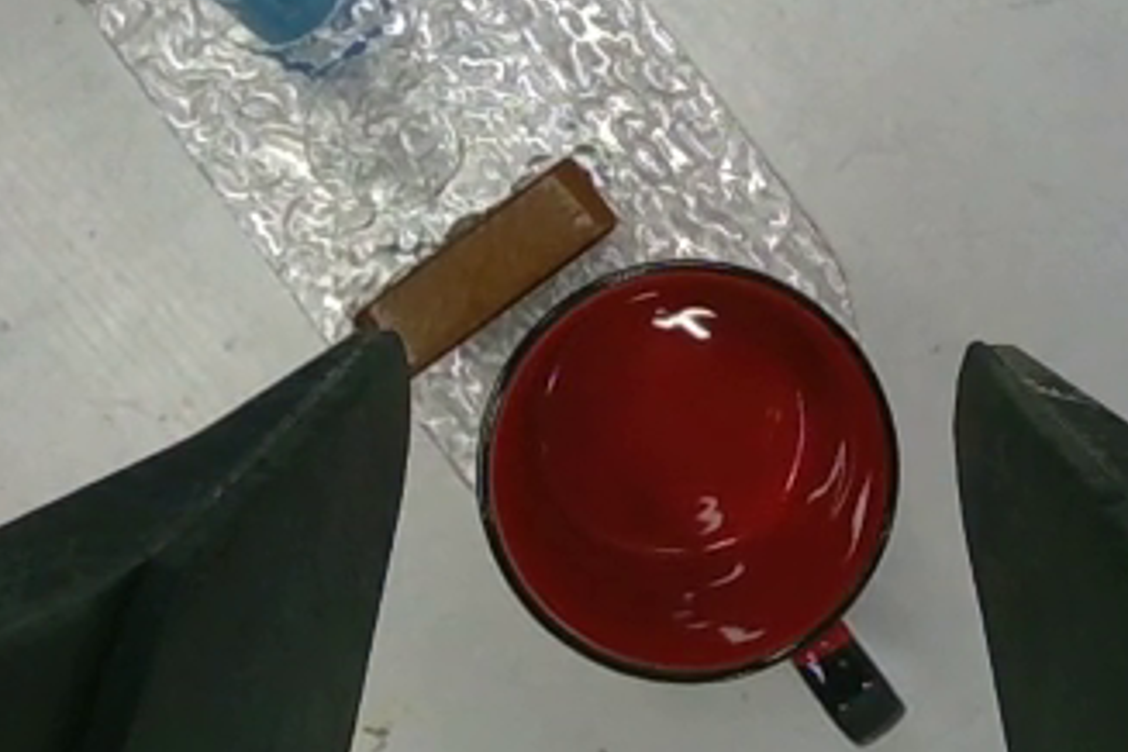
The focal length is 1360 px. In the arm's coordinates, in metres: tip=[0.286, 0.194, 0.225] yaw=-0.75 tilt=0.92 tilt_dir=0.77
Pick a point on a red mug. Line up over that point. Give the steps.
Red mug: pixel (691, 429)
Where the gripper would land: (634, 313)
Error right in the picture ~ 0.015 m
Error up in the picture ~ -0.031 m
Picture right, in the arm's axes = (cos(yaw), sin(yaw)) = (cos(-0.75), sin(-0.75)) = (0.732, -0.682)
Picture up, in the arm's axes = (-sin(yaw), cos(yaw)) = (0.682, 0.732)
Move = error right * picture right + error up * picture up = 0.015 * (0.732, -0.682) + (-0.031) * (0.682, 0.732) = (-0.010, -0.033) m
Goal = tip + move = (0.286, 0.194) + (-0.010, -0.033) = (0.276, 0.161) m
Distance to move = sqrt((-0.010)**2 + (-0.033)**2) = 0.034 m
Lined up before moving (within 0.02 m)? 0.034 >= 0.02, so no
